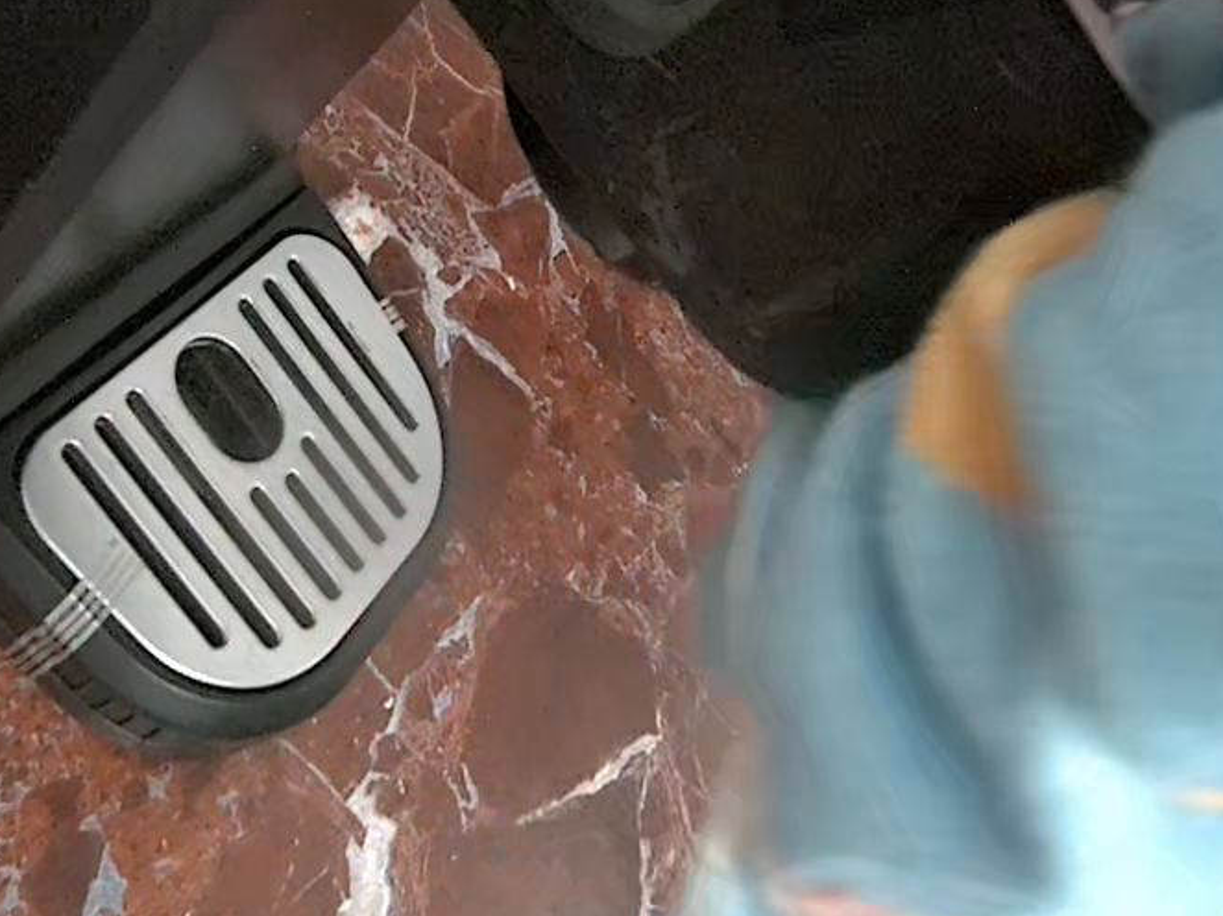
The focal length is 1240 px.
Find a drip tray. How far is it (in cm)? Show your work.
Location: (231, 492)
Edge pixels: (141, 349), (365, 625)
Apparent span = √((365 - 141)² + (625 - 349)²) = 355 px
Physical span ≈ 7.2 cm
Depth = focal length × physical span / apparent span = 1240 × 7.2 / 355 = 25.1 cm
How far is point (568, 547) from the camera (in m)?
0.347
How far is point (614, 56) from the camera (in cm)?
13.3
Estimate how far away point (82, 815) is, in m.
0.239
